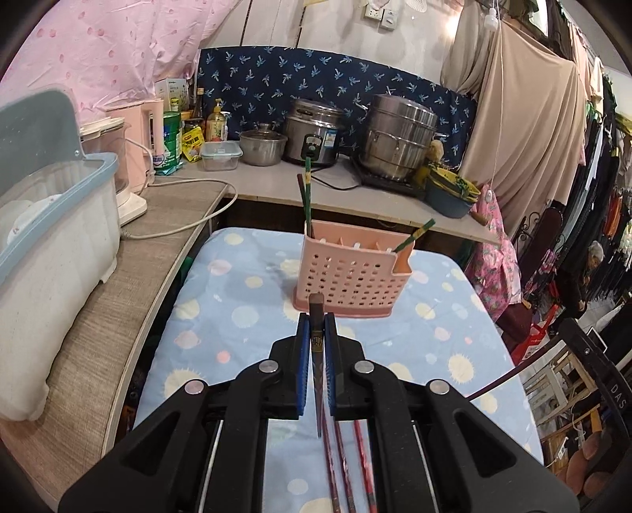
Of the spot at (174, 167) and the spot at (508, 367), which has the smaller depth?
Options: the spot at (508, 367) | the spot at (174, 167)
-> the spot at (508, 367)
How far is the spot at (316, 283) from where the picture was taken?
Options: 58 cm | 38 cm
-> 38 cm
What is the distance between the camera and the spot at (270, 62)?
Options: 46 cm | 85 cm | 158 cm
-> 85 cm
